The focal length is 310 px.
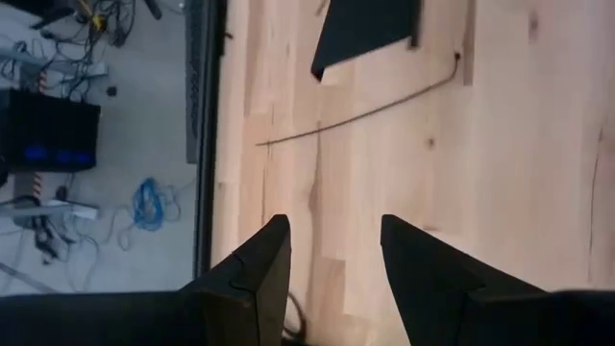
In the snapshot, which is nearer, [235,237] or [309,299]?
[309,299]

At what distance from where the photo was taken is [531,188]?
0.295 metres

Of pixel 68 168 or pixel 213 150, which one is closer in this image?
pixel 213 150

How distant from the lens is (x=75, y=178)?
2.363 metres

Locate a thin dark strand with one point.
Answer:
[366, 114]

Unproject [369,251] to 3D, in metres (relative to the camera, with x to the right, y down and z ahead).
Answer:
(0.071, 0.090, 0.372)

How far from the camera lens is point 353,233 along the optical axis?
1.255 ft

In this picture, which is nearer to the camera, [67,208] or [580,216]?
[580,216]

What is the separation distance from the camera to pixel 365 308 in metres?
0.373

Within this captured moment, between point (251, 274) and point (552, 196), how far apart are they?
327 mm

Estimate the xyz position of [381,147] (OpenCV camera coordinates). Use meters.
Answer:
(0.084, -0.034, 0.367)

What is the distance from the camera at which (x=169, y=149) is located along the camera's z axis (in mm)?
1848

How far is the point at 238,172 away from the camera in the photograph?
18.58 inches

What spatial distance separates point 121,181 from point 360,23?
216.0 cm

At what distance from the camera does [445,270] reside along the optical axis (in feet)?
0.217

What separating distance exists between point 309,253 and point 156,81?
6.269 feet

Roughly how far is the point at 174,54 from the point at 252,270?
208.7 centimetres

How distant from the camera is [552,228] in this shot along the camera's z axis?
287mm
